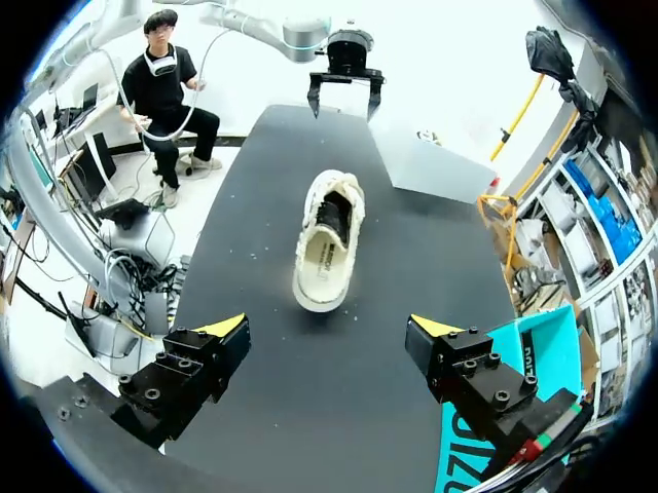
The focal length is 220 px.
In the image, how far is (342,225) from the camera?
1.045 ft

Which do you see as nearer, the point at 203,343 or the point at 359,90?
the point at 203,343

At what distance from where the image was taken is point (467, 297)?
1.181ft

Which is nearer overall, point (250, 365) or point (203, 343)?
point (203, 343)

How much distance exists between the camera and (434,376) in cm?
7.2

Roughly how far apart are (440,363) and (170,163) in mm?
1396

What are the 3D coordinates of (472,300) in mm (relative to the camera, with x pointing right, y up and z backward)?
(286, -114, -358)

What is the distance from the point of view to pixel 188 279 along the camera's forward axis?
27.7 cm

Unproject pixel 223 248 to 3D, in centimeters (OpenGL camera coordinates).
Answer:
(-17.1, -0.7, -32.0)

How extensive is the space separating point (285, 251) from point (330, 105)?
133.4 centimetres

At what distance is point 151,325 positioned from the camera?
0.685 metres

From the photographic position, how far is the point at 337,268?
0.975 feet

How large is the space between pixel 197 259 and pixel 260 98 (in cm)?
160.2

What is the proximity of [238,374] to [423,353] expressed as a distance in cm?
24.3

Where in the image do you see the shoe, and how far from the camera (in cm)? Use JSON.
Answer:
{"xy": [329, 241], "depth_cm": 30.2}

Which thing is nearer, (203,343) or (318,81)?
(203,343)

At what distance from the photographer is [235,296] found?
0.926ft

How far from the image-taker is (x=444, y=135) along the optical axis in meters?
0.667
